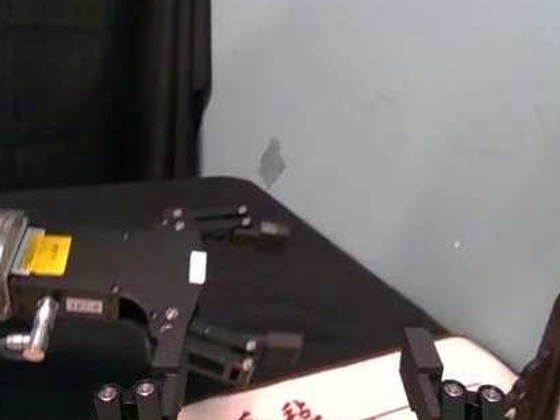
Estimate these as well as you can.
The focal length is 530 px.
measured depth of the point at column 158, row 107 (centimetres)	83.1
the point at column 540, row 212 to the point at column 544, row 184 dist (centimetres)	2.2
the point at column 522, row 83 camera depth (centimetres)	39.5
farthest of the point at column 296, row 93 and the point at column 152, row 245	point at column 296, row 93
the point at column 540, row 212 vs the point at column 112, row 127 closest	point at column 540, row 212
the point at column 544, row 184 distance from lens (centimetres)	39.3
